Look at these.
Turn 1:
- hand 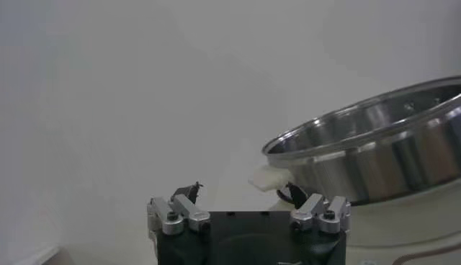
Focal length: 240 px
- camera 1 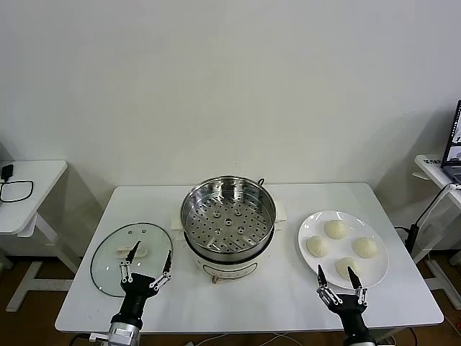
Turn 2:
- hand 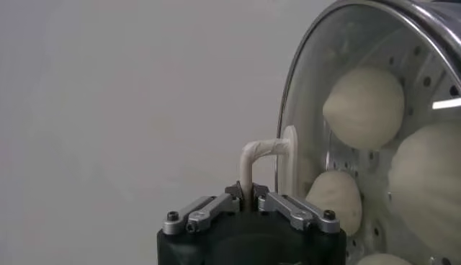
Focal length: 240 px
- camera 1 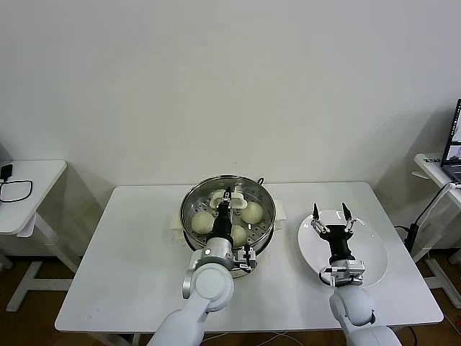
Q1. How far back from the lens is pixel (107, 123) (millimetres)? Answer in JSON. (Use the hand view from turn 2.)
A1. {"result_mm": 443}

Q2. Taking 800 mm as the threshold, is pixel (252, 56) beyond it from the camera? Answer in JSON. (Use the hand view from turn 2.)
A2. {"result": false}

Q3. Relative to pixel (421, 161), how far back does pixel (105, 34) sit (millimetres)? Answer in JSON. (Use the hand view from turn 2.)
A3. {"result_mm": 325}

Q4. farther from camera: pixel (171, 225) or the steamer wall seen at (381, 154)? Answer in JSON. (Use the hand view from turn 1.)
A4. {"result": "steamer wall seen at (381, 154)"}

